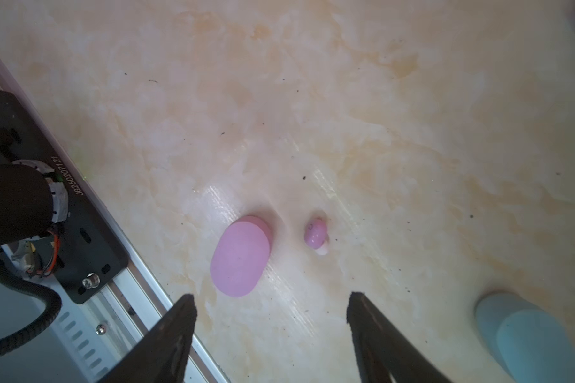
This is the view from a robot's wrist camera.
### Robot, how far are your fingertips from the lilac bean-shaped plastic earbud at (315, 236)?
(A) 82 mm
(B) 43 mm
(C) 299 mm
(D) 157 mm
(A)

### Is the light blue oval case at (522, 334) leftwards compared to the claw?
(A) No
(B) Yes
(A)

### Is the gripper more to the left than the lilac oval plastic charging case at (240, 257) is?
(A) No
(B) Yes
(A)

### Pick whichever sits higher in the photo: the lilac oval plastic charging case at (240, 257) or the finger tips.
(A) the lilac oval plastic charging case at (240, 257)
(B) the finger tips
(A)

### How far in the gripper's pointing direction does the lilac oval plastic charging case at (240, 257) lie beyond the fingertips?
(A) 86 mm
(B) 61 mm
(B)

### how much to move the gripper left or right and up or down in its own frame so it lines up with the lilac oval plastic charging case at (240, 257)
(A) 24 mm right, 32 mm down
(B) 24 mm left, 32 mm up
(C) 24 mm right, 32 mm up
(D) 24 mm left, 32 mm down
(D)

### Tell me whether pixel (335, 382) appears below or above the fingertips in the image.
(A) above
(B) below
(B)

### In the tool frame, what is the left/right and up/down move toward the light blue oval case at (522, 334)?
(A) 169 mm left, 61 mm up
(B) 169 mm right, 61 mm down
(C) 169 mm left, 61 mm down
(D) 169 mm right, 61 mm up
(B)

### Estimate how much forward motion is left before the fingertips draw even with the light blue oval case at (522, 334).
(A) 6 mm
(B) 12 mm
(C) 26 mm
(C)

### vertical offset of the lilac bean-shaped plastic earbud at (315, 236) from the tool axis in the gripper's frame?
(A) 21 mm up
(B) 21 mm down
(B)

